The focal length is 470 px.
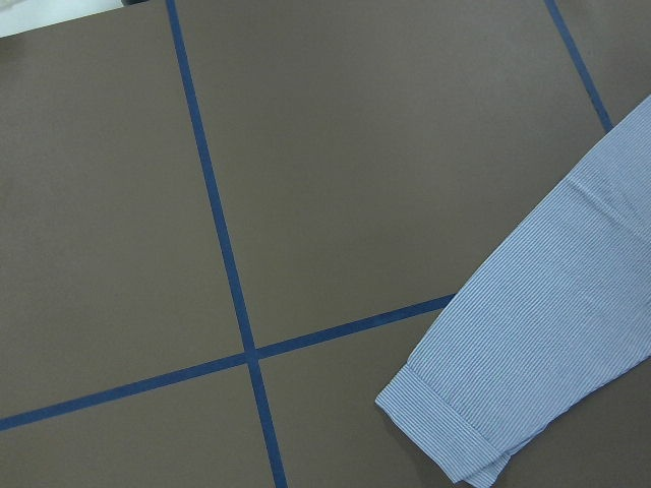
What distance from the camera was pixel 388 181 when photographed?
0.47m

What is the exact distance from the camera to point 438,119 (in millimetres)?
481

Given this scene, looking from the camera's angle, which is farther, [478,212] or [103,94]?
[103,94]

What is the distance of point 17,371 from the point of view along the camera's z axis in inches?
16.77

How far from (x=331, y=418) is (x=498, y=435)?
145 mm

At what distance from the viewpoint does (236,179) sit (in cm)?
46.8

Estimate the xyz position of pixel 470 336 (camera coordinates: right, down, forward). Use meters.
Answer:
(0.130, 0.081, 0.427)

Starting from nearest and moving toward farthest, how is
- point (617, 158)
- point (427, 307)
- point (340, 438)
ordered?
point (340, 438) < point (427, 307) < point (617, 158)

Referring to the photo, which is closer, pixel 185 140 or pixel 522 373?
pixel 522 373

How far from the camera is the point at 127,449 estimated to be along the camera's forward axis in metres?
0.41

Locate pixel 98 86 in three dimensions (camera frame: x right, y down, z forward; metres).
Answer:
(-0.238, -0.167, 0.493)

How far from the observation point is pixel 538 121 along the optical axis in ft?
1.57

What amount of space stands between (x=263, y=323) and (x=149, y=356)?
0.11m

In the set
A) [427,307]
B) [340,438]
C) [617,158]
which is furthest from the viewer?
[617,158]

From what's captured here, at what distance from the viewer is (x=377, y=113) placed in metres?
0.48

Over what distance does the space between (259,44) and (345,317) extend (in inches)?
11.90

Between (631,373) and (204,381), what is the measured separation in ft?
1.25

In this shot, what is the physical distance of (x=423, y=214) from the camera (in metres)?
0.46

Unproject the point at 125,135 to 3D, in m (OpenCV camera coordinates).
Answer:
(-0.203, -0.113, 0.480)

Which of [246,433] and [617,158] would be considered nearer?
[246,433]

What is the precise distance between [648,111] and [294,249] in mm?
387

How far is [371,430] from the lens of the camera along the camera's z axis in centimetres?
41.2

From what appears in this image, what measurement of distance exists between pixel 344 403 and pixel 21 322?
0.31 metres
